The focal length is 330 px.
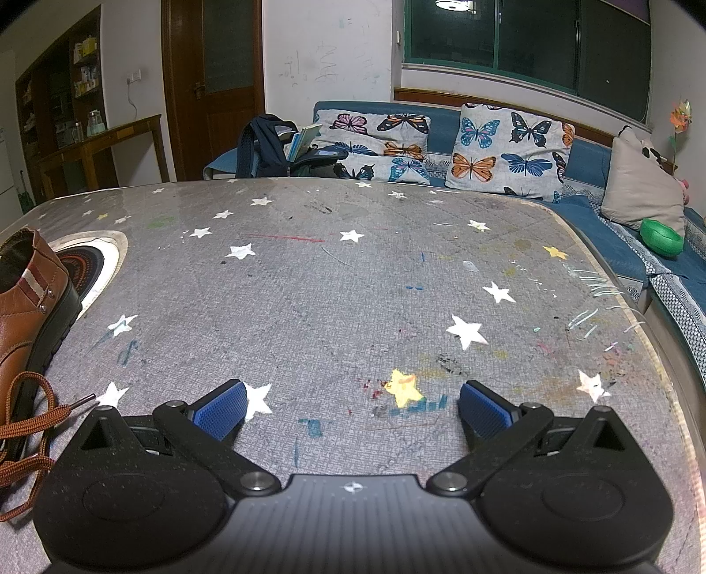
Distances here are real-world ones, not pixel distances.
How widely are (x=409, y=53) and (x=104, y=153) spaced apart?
2.599 m

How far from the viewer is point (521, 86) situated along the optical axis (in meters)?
1.687

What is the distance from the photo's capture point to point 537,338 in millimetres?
182

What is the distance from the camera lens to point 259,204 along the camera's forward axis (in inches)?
13.97

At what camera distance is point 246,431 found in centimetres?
13.6

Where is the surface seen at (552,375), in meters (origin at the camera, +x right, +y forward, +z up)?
(0.114, 0.159, -0.040)

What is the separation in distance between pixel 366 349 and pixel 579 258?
248 millimetres

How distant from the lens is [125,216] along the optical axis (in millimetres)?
367

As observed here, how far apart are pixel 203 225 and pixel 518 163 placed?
4.839ft

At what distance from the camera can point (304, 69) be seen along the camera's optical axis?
5.028 feet

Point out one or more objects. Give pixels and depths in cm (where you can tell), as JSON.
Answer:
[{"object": "green bowl", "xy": [661, 236]}, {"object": "dark backpack", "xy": [260, 146], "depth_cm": 105.5}, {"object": "plain beige pillow", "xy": [639, 194]}, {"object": "shoe", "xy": [31, 309]}, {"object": "blue sofa", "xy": [591, 154], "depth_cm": 128.5}]

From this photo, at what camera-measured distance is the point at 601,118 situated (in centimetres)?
159.2

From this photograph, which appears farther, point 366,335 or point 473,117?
point 473,117

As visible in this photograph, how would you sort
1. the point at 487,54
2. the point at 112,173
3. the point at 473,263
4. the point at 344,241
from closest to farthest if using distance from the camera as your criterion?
the point at 473,263 → the point at 344,241 → the point at 487,54 → the point at 112,173

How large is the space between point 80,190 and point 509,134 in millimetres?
2664

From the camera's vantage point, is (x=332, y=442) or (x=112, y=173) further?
(x=112, y=173)

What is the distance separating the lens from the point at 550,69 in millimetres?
1617

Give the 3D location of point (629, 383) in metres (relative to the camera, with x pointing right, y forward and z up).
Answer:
(0.175, 0.147, -0.049)
